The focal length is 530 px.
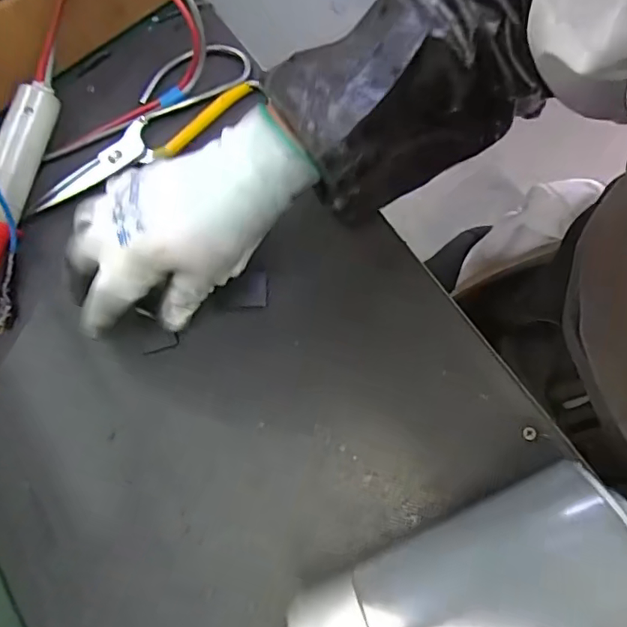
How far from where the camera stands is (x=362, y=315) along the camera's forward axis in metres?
0.353

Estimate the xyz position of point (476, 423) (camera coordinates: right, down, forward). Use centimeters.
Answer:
(10.2, 6.8, 33.3)

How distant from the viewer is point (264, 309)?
365mm

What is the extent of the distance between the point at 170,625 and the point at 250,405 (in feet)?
0.454

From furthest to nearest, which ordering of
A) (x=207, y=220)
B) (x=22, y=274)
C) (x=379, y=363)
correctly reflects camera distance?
(x=22, y=274) → (x=379, y=363) → (x=207, y=220)

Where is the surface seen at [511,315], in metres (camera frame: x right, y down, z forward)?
(0.131, 0.001, 0.354)

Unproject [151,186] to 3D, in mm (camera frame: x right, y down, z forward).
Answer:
(-91, -71, 299)

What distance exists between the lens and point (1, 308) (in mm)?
386

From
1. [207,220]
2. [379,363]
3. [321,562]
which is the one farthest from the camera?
[379,363]

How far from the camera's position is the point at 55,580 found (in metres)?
0.335

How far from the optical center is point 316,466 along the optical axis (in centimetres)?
33.7

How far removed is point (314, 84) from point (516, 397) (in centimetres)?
22.0

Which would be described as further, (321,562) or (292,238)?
(292,238)

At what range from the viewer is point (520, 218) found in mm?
400

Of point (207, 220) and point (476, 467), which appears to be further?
point (476, 467)

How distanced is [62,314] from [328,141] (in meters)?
0.234

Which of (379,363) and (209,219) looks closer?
(209,219)

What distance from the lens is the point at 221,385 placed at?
0.359 metres

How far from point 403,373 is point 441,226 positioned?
2.607 feet

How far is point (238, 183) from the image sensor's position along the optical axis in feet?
0.918

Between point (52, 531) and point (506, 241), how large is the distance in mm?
376

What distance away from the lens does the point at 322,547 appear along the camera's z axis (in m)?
0.317
